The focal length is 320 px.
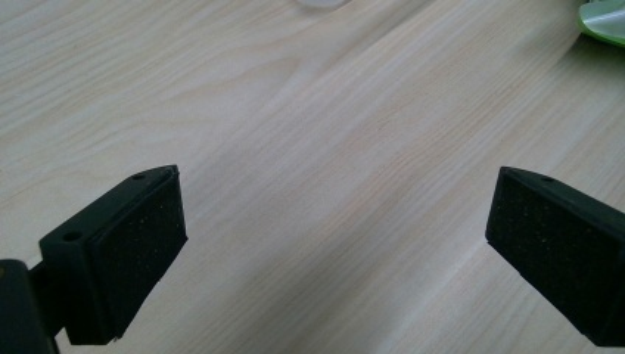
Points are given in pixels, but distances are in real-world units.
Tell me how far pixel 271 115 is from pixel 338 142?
3.6 centimetres

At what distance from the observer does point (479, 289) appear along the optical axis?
140 mm

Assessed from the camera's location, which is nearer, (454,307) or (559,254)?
(559,254)

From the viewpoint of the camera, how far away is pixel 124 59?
16.7 cm

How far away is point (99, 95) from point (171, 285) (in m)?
0.102

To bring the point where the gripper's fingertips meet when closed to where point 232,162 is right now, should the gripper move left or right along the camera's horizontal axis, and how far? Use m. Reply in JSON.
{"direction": "left", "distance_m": 0.048}

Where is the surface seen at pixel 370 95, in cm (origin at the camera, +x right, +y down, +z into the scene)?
(3.1, -4.4, 17.0)

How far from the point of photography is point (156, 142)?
15.3cm

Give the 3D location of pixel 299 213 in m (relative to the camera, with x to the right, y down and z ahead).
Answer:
(-0.006, 0.016, 0.146)

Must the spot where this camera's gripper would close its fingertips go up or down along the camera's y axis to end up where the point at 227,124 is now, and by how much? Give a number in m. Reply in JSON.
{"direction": "up", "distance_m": 0.028}

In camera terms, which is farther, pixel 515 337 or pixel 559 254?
pixel 515 337

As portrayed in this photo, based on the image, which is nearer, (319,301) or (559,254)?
(559,254)

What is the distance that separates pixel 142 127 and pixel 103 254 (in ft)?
0.359

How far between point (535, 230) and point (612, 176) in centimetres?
14.5

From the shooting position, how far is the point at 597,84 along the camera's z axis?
184mm

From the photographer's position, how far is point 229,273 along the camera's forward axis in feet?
0.444

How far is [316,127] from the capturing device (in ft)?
0.529

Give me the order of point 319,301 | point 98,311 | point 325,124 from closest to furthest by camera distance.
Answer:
point 98,311, point 319,301, point 325,124

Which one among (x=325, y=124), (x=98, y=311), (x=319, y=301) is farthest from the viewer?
(x=325, y=124)

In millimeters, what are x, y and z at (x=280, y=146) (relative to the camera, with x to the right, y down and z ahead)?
(-16, -15, 156)

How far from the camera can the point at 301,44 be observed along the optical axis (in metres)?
0.178

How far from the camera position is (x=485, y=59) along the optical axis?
0.184 m

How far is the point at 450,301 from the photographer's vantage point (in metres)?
0.137

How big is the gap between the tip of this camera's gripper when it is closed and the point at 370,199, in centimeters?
4.3

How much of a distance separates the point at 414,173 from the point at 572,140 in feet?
0.300

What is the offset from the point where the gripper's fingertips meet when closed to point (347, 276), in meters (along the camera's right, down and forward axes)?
(0.005, 0.041, 0.026)

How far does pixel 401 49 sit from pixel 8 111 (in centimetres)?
20.3
